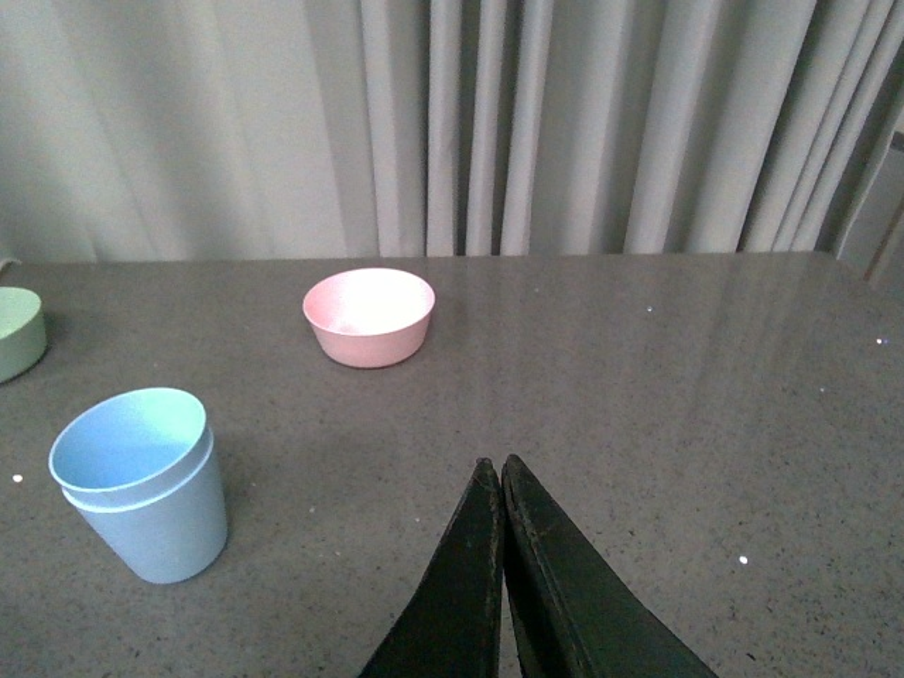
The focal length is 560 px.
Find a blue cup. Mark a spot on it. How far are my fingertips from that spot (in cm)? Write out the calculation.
Where the fingertips would meet: pixel (496, 472), depth ≈ 10.0 cm
Blue cup: pixel (133, 462), depth ≈ 33.5 cm
Ahead = object depth - fingertip depth = 33.5 - 10.0 = 23.5 cm
Right of the fingertips ≈ -19.9 cm
Down from the fingertips ≈ 4.8 cm
Straight-line distance = √(ahead² + right² + down²) = √(23.5² + (-19.9)² + 4.8²) = 31.2 cm
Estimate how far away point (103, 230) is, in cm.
67.2
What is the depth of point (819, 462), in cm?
40.6
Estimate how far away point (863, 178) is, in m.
0.640
